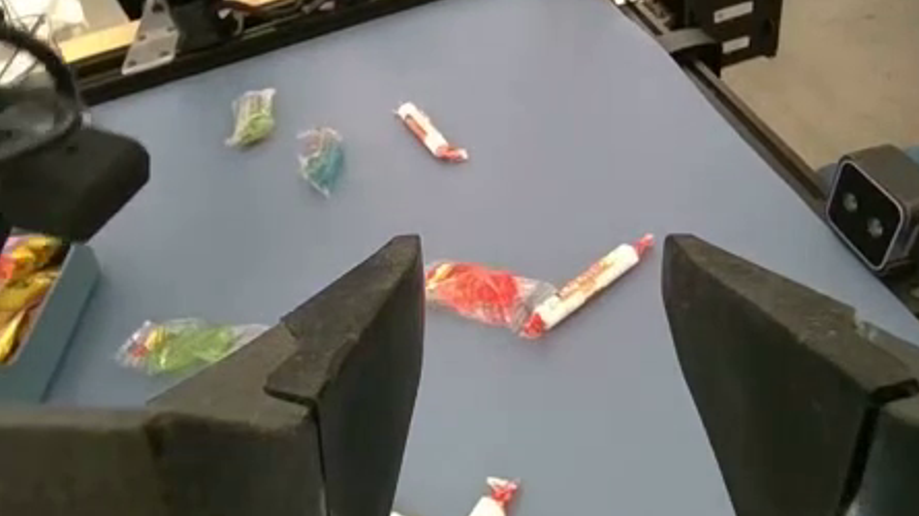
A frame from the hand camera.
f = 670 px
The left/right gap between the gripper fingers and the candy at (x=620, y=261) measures 62 millimetres right.
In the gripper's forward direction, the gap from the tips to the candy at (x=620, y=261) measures 214 millimetres.
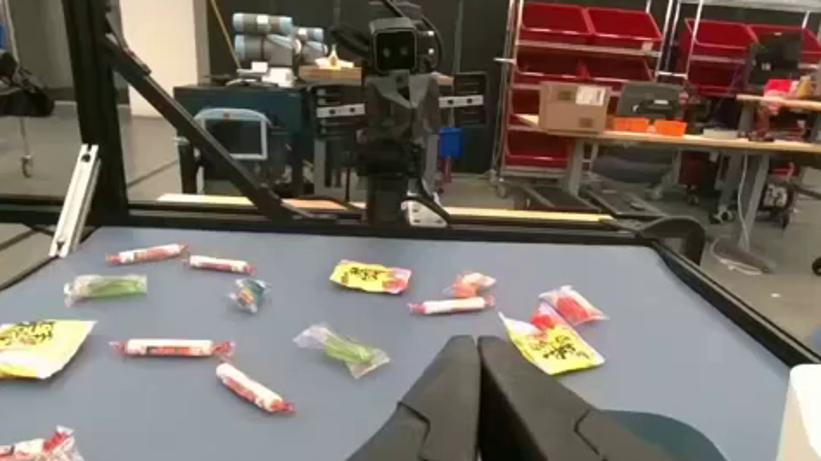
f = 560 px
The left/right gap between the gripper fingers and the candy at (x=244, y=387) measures 140 millimetres left.
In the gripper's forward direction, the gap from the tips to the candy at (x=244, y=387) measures 241 millimetres.
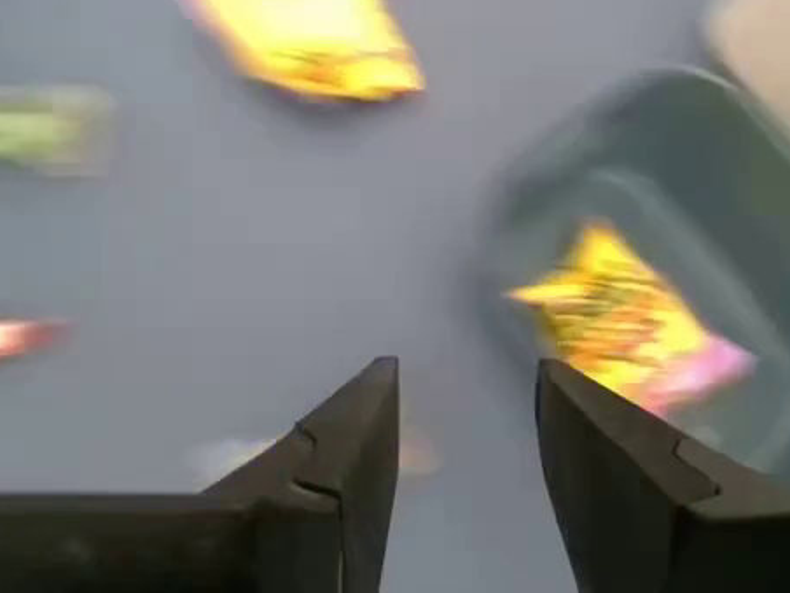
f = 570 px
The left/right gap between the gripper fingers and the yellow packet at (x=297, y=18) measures 58 millimetres left.
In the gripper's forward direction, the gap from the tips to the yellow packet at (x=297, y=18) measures 143 millimetres.
